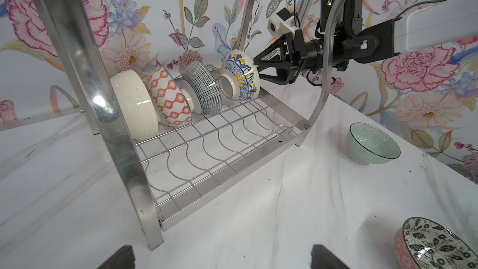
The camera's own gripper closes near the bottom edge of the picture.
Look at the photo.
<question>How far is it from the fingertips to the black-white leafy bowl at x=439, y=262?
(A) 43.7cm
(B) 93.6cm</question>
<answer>A</answer>
